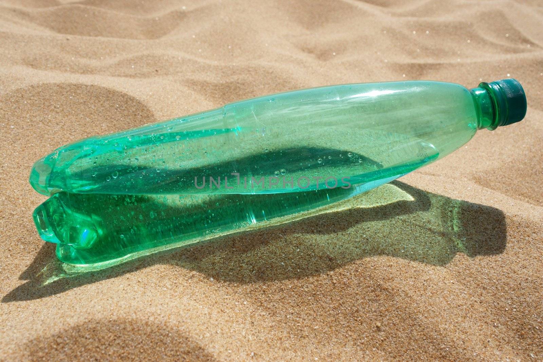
### Determine whether the plastic bottle cap is narrower than 0.05 m. (yes/no)
Yes

### How wide should I open the fingers to get around the green plastic bottle? Reply in plain English.
To grasp the green plastic bottle, the gripper must open about 0.076 m.

### Can u tell how long the green plastic bottle is
Reply in plain English.
The estimated length of the green plastic bottle is 0.314 m.

### What's your best estimate of how long the bottle neck is? Reply in plain English.
A ruler laid along the bottle neck would read about 0.028 m.

### Looking at this photo, what's the depth of the green plastic bottle? Reply in plain English.
From the viewpoint of this photo, the green plastic bottle is 0.338 m away.

### Estimate the distance from the camera to the plastic bottle cap. Reply in plain English.
The distance between the lens and the plastic bottle cap is 0.343 m.

